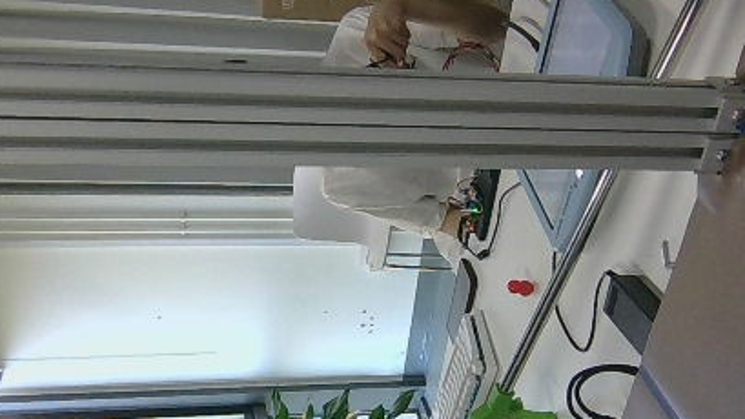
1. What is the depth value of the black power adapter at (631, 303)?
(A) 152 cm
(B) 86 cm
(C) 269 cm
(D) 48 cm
(B) 86 cm
